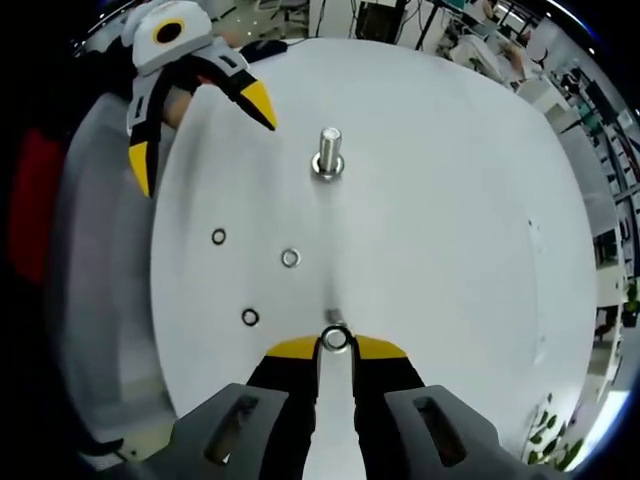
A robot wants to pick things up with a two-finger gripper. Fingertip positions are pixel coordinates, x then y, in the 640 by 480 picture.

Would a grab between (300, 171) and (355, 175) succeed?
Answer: No

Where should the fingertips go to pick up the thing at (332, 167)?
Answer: [[308, 151], [349, 155]]

